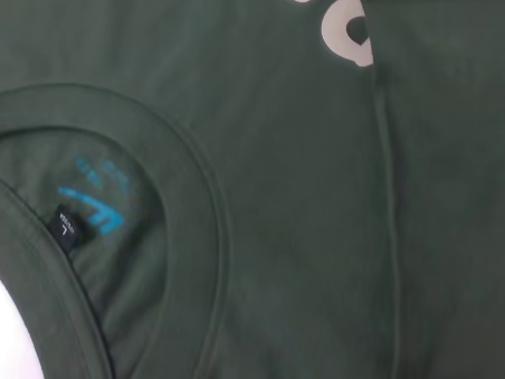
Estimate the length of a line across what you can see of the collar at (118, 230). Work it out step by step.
Actual span: about 9.5 cm
Edge pixels: (15, 299), (203, 175)
Apparent span = sqrt((203 - 15)^2 + (299 - 175)^2) = 225 px
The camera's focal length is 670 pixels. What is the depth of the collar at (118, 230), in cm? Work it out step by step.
Depth = focal length * actual span / apparent span = 670 * 9.5 / 225 = 28.3 cm
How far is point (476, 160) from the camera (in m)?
0.245
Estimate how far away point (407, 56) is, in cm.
26.5
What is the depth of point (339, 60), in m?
0.273
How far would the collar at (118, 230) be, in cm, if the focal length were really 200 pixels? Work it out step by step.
Depth = focal length * actual span / apparent span = 200 * 9.5 / 225 = 8.4 cm
